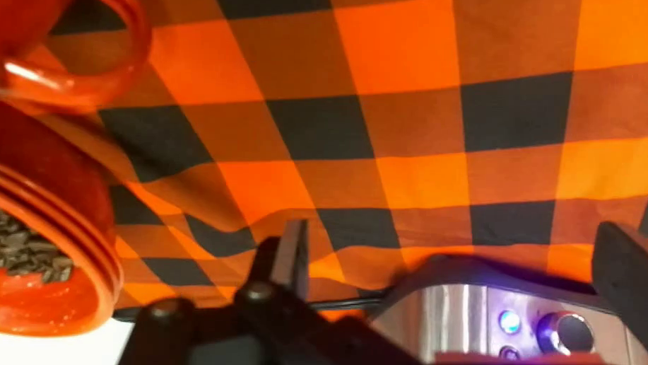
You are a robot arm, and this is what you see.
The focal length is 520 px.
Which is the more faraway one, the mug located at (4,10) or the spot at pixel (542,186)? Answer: The spot at pixel (542,186).
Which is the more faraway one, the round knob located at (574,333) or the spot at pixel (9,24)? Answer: The round knob located at (574,333).
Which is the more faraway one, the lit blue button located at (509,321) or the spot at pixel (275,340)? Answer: The lit blue button located at (509,321).
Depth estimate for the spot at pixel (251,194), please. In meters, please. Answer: 0.271 m.
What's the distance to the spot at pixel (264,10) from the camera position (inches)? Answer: 7.2 in.
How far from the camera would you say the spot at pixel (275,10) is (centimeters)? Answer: 18.2 cm.
